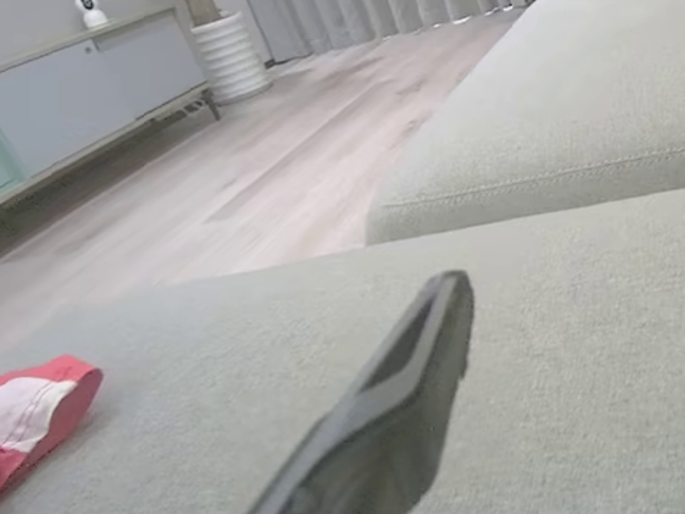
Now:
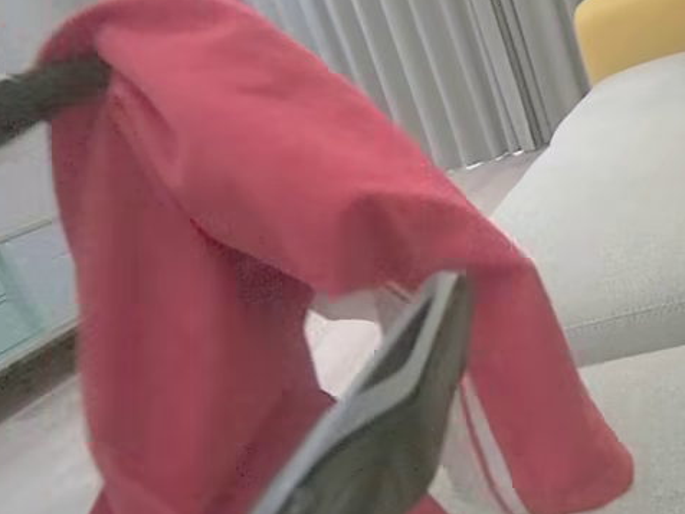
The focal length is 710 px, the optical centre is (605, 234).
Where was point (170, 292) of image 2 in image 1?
moved
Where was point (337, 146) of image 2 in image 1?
moved
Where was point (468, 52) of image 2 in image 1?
out of view
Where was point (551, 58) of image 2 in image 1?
out of view
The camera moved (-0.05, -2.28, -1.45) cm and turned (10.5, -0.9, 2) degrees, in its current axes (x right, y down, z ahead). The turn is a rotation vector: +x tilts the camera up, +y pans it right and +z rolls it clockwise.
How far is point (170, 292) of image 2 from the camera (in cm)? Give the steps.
Match in image 1: it moved, so can't triangulate
Estimated depth ≈ 21.5 cm
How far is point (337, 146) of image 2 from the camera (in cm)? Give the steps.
Match in image 1: it moved, so can't triangulate
Estimated depth ≈ 20.9 cm
